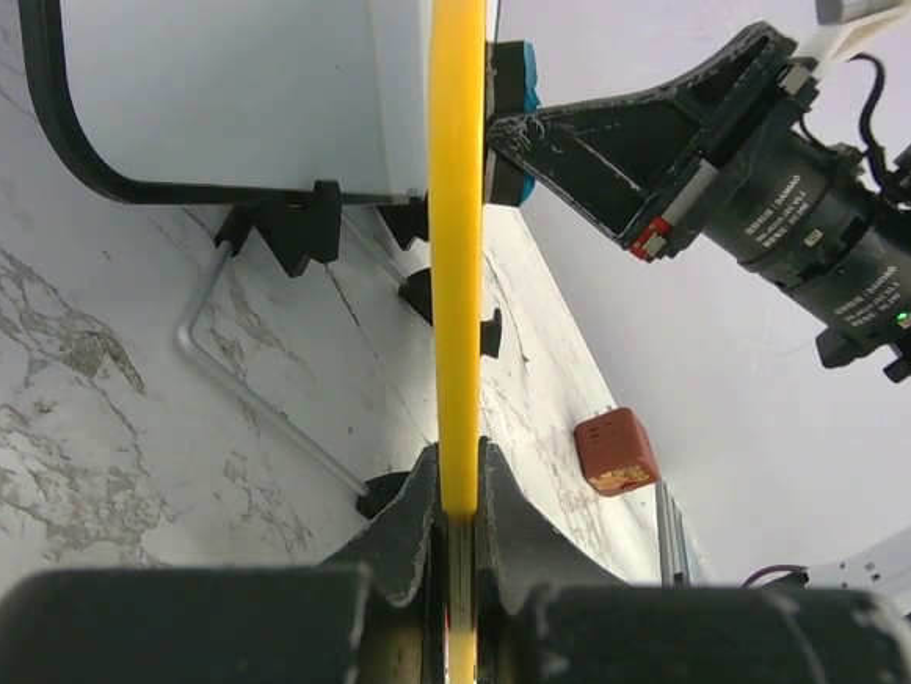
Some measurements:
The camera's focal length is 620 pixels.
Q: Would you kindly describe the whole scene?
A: Dark gripper jaws at the bottom edge hold a long yellow object that runs up the middle of the view. Behind it is a white panel with a black frame, along with bent metal rod and black fittings, on a white surface with grey and brown marble veining. On the right, a black robotic arm holds a dark and blue item, and a reddish-brown block-like object sits near the edge of the surface.
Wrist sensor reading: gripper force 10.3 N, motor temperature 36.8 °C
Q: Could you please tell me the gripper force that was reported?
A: The reported gripper force is 10.3 N.
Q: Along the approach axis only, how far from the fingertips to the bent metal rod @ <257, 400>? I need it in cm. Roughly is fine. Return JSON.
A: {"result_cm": 5}
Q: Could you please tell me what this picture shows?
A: It shows a gripper holding a long yellow stick-like object above a marble-patterned surface, with a black-framed white panel and another robot arm nearby.
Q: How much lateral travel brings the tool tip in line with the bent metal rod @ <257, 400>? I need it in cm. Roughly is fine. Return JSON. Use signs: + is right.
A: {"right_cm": -7}
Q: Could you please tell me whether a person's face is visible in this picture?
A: No, there isn't one.
